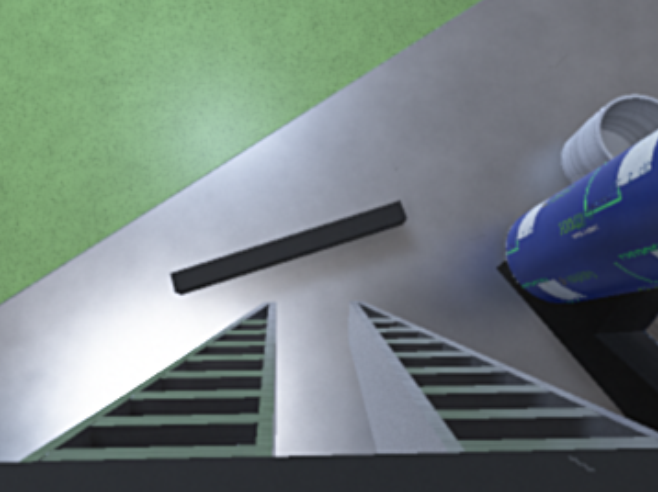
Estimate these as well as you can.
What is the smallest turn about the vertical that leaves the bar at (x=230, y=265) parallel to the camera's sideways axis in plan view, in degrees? 19
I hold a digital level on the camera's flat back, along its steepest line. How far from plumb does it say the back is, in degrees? 78
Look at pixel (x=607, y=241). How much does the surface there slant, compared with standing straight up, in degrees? 0
